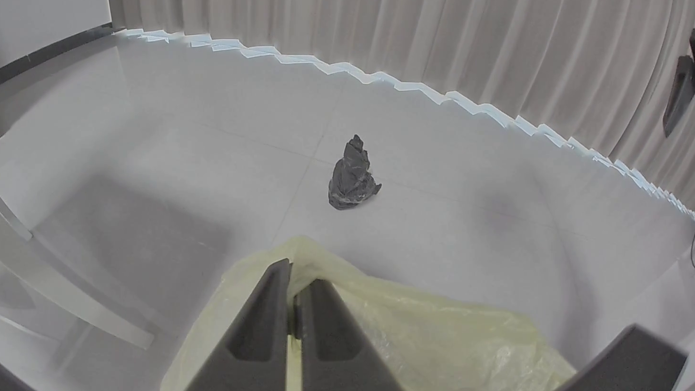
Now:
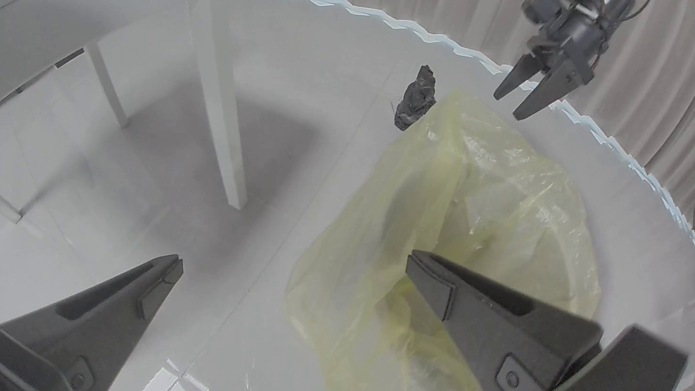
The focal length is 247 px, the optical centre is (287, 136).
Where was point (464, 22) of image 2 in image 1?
[402, 56]
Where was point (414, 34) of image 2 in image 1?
[350, 76]
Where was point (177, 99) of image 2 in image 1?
[82, 202]
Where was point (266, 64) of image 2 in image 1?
[181, 144]
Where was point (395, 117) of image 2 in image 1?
[329, 197]
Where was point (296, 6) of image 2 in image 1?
[226, 61]
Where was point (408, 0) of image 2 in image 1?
[340, 41]
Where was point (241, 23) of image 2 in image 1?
[161, 90]
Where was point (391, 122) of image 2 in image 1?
[326, 201]
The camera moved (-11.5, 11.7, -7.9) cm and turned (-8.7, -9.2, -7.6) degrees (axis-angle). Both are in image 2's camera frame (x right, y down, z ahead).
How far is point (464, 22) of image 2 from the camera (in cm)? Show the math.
In image 1: (402, 56)
Lens distortion: too large to triangulate
Depth by eye ≈ 97.1 cm
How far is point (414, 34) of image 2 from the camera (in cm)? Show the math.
In image 1: (350, 76)
Lens distortion: too large to triangulate
Depth by eye ≈ 112.5 cm
